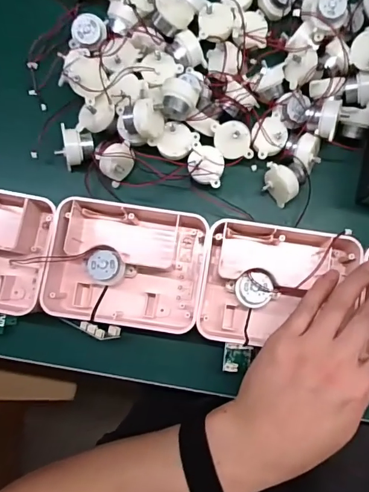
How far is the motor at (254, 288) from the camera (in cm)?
36.5
